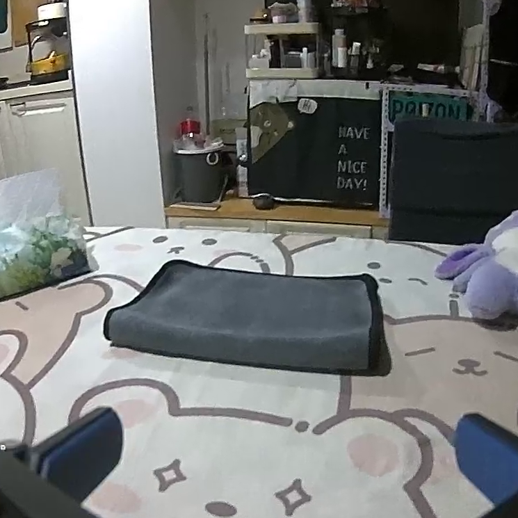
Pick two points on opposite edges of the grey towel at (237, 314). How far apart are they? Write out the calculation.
True size ≈ 29.9 cm
Edge pixels: (122, 306), (382, 326)
Size in pixels = sqrt((382 - 122)^2 + (326 - 306)^2) = 261 px
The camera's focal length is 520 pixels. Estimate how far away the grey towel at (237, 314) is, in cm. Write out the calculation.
Distance = focal length * true size / size in pixels = 520 * 29.9 / 261 = 59.6 cm
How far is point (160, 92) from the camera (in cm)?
220.7
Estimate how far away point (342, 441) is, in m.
0.426
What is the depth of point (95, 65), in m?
2.121
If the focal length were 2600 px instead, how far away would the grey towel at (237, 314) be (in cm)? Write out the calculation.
Distance = focal length * true size / size in pixels = 2600 * 29.9 / 261 = 297.9 cm
